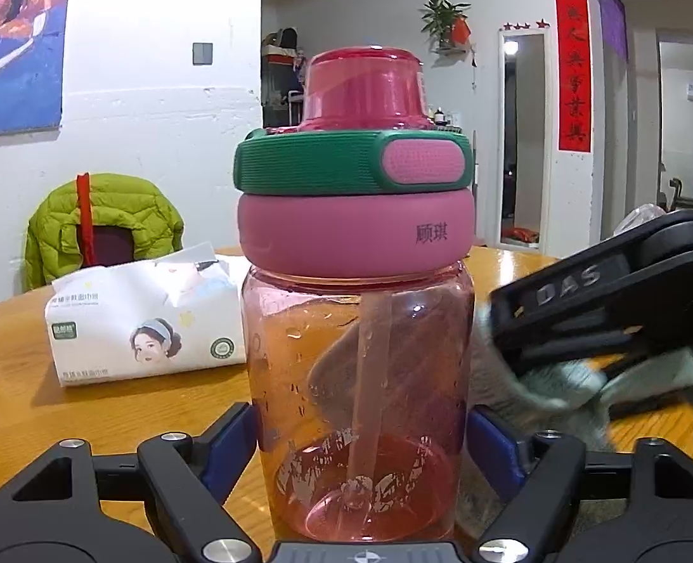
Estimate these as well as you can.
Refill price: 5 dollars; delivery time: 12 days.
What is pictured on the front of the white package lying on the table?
A woman's face with a headband
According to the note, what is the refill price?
The refill price is 5 dollars.
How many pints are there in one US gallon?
There are 8 pints in one US gallon.
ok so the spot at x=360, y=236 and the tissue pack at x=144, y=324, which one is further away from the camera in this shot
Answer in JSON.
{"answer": "tissue pack"}
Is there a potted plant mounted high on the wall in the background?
Yes, a green plant hangs high on the back wall.
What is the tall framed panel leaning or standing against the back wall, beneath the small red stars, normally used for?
It looks like a mirror, which is normally used for seeing one's reflection.
